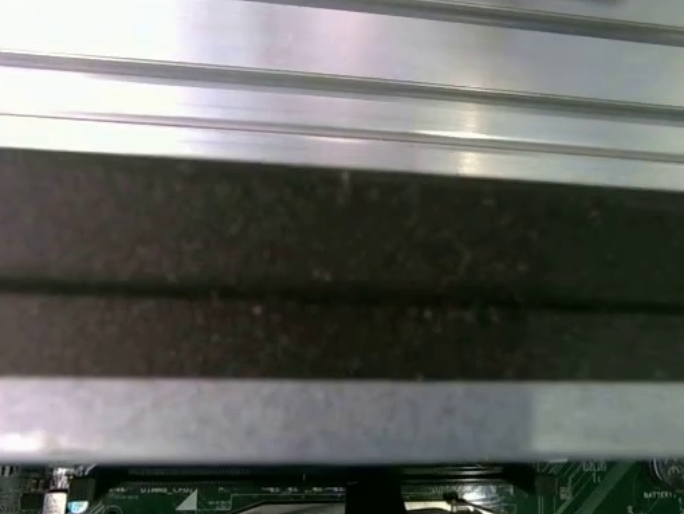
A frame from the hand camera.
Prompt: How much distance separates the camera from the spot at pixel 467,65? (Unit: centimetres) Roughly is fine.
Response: ~23 centimetres.

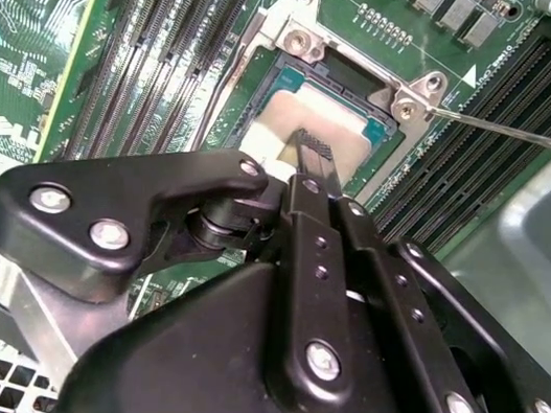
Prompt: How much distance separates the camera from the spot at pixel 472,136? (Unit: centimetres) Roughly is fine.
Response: ~16 centimetres.

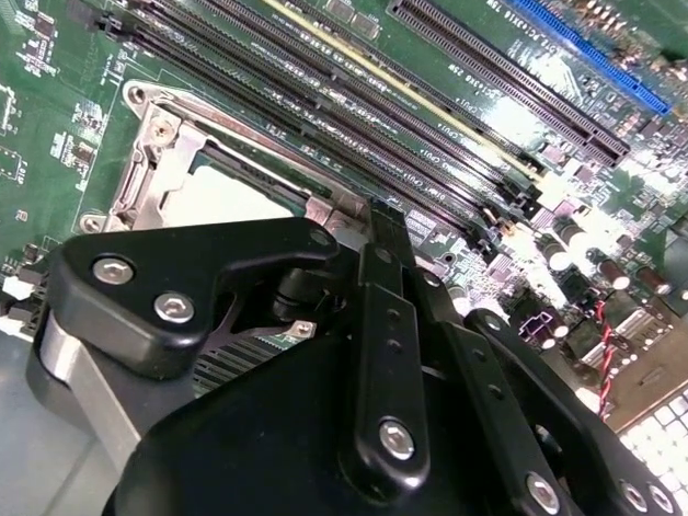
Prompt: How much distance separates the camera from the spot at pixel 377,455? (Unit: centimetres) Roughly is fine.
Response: ~6 centimetres.

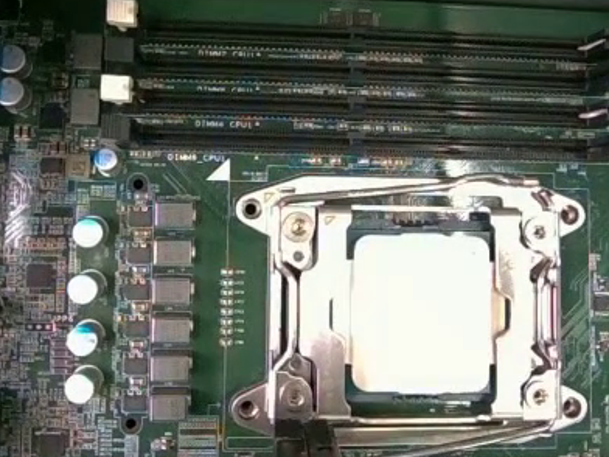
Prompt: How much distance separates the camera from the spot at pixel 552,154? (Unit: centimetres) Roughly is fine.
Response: ~18 centimetres.

